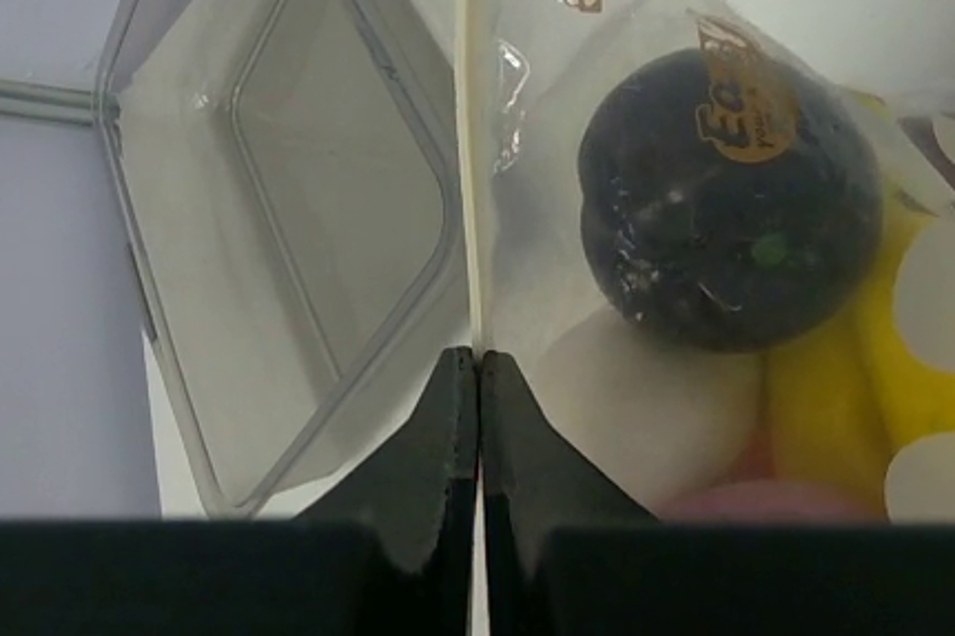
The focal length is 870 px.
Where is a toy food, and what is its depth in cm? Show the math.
Pixel: (730, 182)
Edge pixels: (637, 71), (808, 327)
Apparent size = √((808 − 637)² + (327 − 71)²) = 308 px
Real size ≈ 6.4 cm
Distance from the camera = focal length × real size / apparent size = 870 × 6.4 / 308 = 18.1 cm
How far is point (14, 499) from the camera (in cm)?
77.1
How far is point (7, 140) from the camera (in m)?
0.879
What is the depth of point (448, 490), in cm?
8.7
